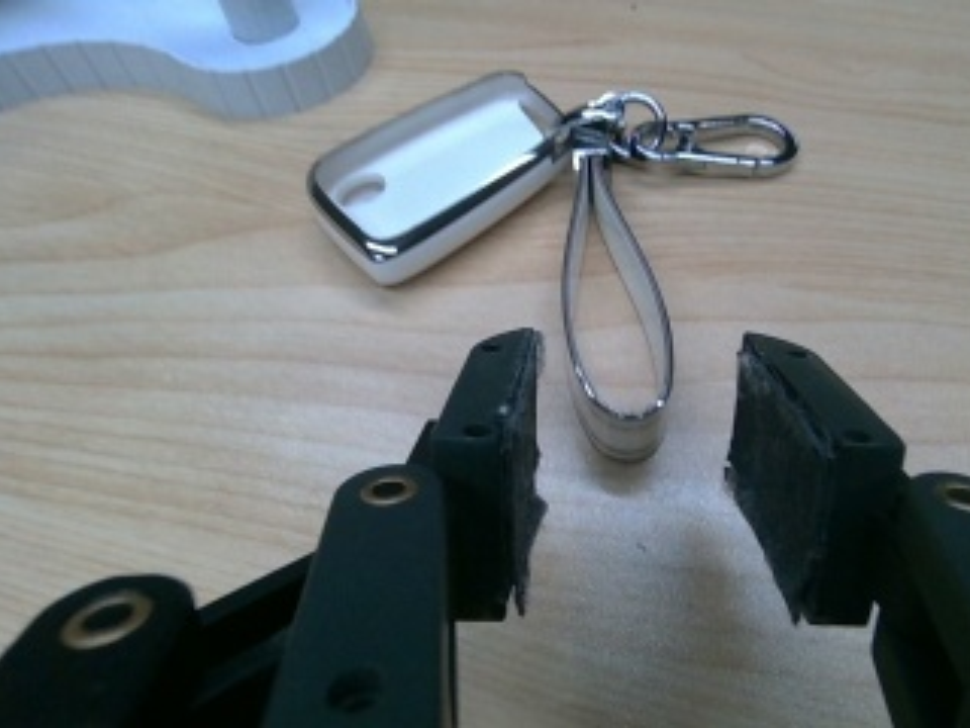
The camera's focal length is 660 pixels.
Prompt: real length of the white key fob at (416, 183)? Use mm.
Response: 67 millimeters.

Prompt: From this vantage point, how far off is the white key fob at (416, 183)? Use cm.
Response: 16 centimeters.

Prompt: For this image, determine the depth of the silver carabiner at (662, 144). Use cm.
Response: 18 centimeters.

